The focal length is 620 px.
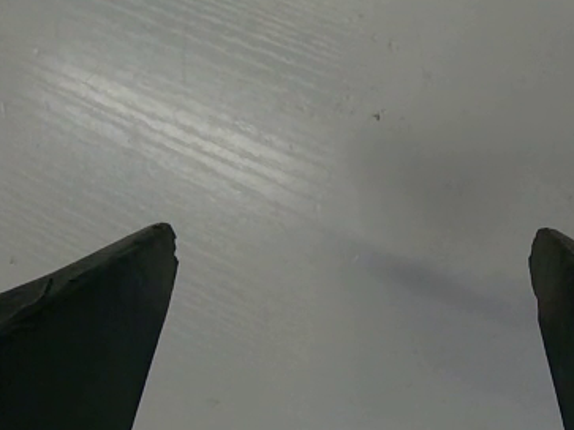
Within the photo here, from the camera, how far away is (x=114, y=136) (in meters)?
0.240

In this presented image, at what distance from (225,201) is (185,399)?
0.272ft

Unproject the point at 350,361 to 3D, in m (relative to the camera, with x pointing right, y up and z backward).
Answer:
(0.024, -0.053, -0.230)

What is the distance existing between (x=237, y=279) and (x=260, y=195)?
0.034 meters

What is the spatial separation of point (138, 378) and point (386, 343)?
0.361ft

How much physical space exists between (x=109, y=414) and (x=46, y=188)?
0.152m

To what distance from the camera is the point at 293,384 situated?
24.0 cm

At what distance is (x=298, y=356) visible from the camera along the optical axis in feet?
0.775

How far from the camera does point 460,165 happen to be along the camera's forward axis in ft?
0.652

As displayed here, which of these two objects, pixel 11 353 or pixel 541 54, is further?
pixel 541 54

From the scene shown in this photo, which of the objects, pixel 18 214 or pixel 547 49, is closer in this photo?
pixel 547 49

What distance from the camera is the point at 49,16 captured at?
237 millimetres

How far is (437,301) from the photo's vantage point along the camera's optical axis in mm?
213

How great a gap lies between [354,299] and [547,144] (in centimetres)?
8.6

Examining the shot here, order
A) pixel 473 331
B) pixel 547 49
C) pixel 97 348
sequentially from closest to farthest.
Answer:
pixel 97 348, pixel 547 49, pixel 473 331

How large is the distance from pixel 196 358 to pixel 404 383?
8.1 centimetres

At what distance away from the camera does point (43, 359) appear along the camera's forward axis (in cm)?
10.0

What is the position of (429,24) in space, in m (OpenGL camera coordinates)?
(0.045, 0.061, -0.191)

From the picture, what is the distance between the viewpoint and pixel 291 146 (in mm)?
217

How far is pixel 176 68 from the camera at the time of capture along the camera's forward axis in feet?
0.738

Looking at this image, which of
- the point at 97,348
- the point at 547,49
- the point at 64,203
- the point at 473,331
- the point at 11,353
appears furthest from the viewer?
the point at 64,203

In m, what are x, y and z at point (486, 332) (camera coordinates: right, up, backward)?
(0.068, -0.040, -0.210)

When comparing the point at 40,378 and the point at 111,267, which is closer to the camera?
the point at 40,378
